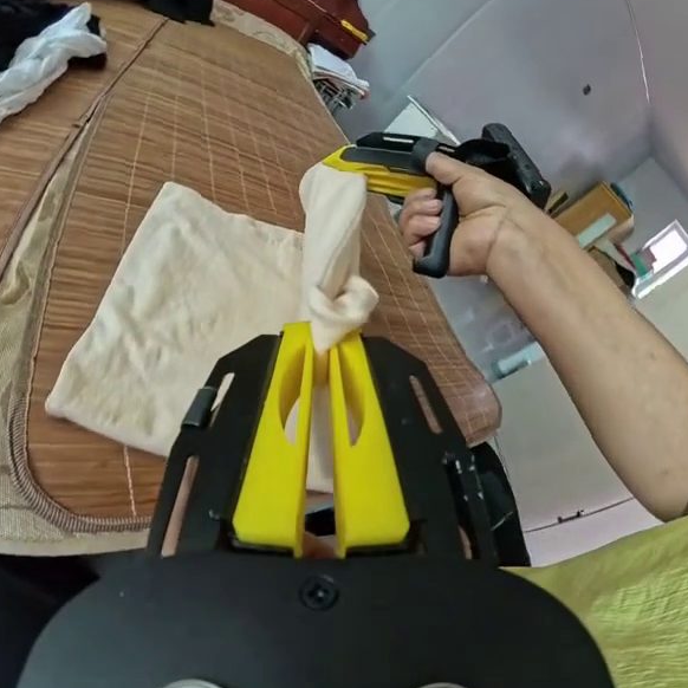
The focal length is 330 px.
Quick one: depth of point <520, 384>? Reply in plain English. The z-distance from the camera to point <520, 384> is 273.6 cm.
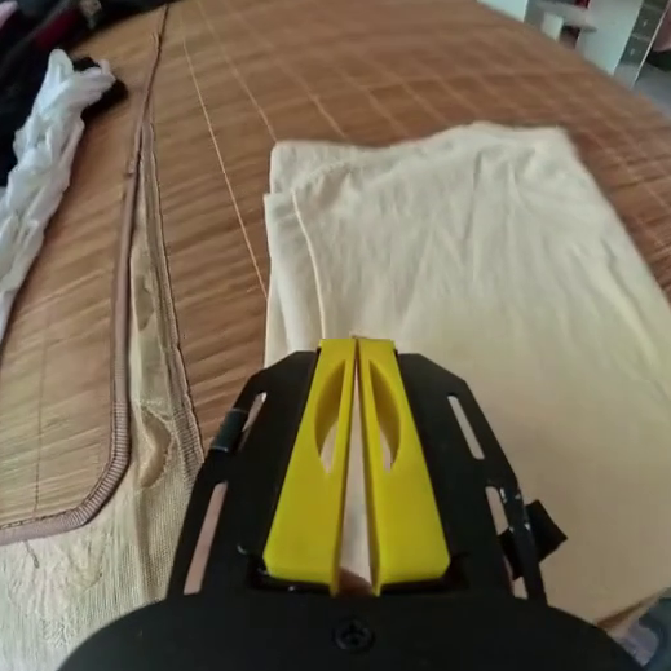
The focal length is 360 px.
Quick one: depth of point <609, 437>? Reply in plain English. The z-distance from the camera to point <609, 437> is 22.4 cm.
